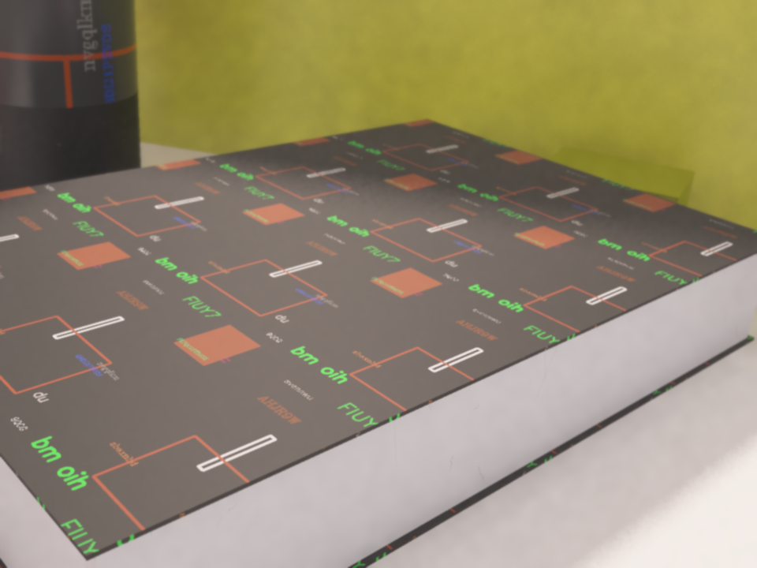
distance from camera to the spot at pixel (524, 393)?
It's about 19.7 centimeters away.
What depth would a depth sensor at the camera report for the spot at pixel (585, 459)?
Depth: 21.4 centimeters.
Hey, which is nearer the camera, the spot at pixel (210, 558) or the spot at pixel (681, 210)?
It's the spot at pixel (210, 558).
